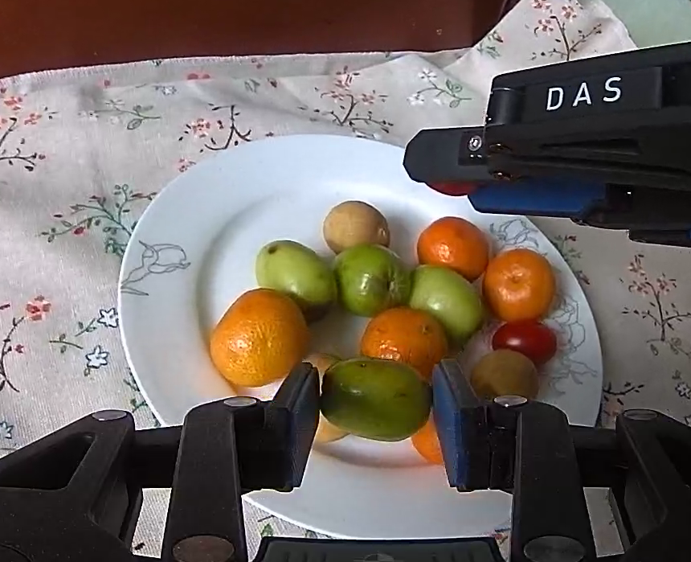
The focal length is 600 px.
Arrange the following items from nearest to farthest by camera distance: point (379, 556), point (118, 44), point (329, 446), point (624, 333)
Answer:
point (379, 556) → point (329, 446) → point (624, 333) → point (118, 44)

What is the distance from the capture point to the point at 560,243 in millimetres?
315

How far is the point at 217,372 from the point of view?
0.681 ft

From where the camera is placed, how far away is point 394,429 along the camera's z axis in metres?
0.141

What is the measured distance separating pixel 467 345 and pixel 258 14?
0.220 meters

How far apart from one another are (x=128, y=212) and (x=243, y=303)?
91 millimetres

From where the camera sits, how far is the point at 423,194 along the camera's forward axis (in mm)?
297

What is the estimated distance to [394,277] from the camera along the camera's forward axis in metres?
0.229

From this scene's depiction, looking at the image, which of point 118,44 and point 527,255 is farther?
point 118,44

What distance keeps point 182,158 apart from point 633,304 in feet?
0.806

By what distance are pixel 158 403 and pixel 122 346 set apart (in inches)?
1.37

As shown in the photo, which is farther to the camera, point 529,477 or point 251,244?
point 251,244

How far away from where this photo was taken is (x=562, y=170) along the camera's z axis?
0.500 feet

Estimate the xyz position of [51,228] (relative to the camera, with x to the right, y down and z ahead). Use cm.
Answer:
(-12.6, -2.0, 23.5)

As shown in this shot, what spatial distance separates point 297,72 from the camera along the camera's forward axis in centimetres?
35.7

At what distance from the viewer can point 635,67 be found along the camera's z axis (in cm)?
11.2

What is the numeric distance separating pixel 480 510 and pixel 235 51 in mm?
282

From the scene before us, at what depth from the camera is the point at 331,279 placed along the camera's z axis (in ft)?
0.738

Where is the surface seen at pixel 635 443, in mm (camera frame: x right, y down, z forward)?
(45, 26, 84)

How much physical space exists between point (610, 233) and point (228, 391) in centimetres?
24.6

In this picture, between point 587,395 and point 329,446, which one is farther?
point 587,395

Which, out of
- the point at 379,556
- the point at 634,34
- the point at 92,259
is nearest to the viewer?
the point at 379,556

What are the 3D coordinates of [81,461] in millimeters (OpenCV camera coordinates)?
(-40, 27, 81)
